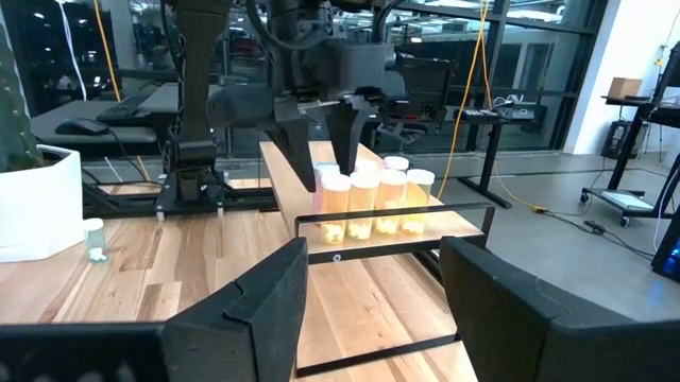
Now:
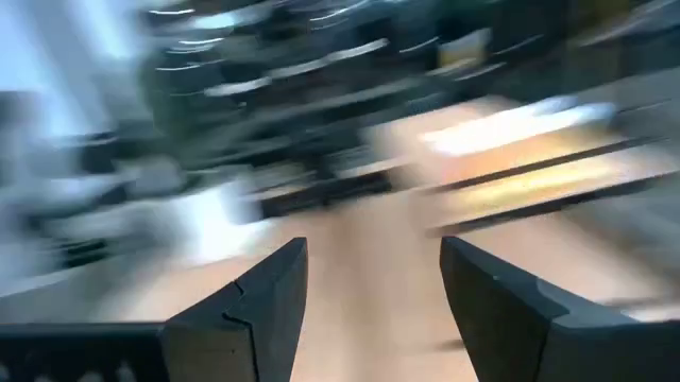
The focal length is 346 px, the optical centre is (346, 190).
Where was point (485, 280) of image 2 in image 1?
on the gripper
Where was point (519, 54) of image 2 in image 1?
[411, 108]
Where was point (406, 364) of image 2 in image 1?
out of view
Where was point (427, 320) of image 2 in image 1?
hidden
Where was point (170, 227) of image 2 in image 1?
out of view
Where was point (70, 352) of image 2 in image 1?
on the gripper
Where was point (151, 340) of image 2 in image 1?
on the gripper
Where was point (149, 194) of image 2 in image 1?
out of view
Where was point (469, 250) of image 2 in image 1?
on the gripper
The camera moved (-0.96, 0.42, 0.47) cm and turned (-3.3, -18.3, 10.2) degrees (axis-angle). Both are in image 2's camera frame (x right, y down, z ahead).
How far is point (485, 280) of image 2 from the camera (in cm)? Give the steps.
Same point in image 1: it moves with the camera, so can't triangulate
Depth by eye: about 7.8 cm
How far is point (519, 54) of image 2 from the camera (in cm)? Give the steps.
Same point in image 1: (411, 108)
Lens distortion: small
With the camera's turn undone = (411, 108) rotated by (3.3, 18.3, -10.2) degrees = (518, 53)
Shift in x = 518 - 519 = -1 px, too small to triangulate
Depth by eye: about 206.5 cm
